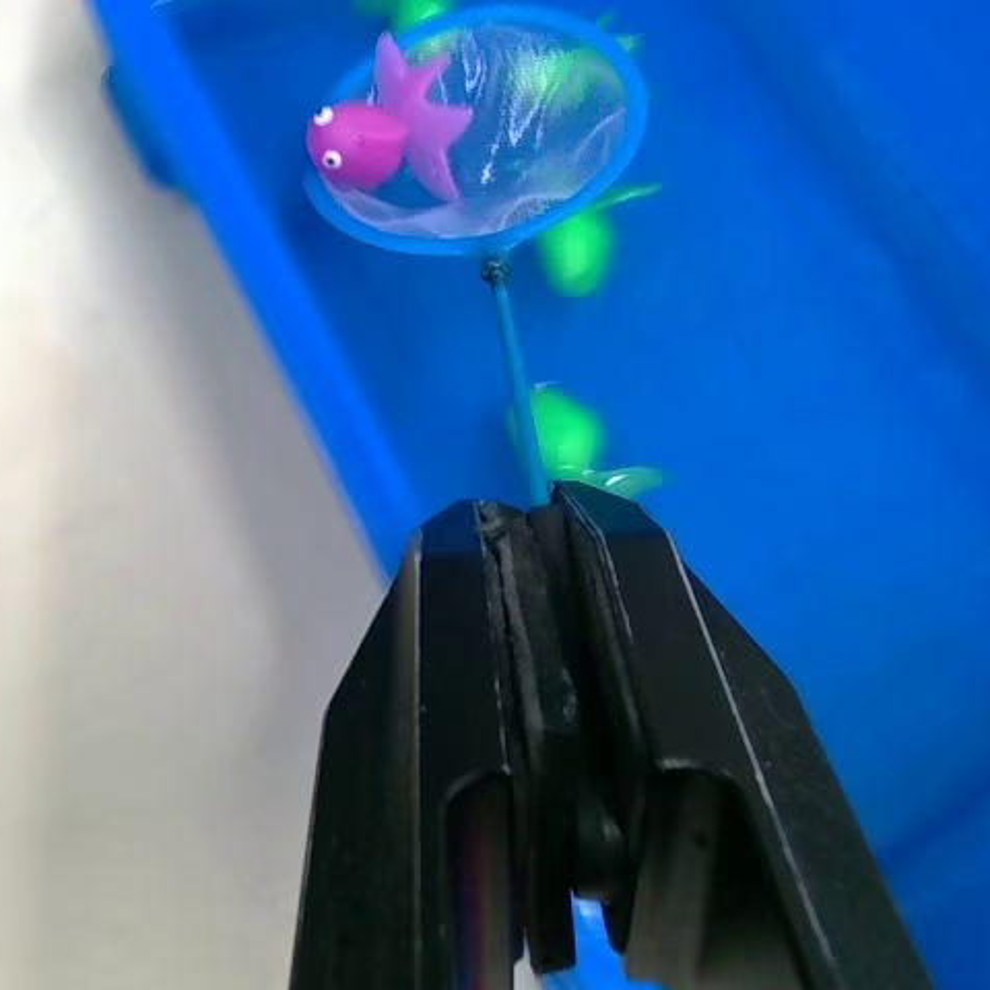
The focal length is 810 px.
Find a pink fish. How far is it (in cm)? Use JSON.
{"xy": [361, 143], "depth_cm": 16.7}
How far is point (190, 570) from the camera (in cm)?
18.1
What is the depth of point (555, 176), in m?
0.16
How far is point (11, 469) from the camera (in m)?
0.18
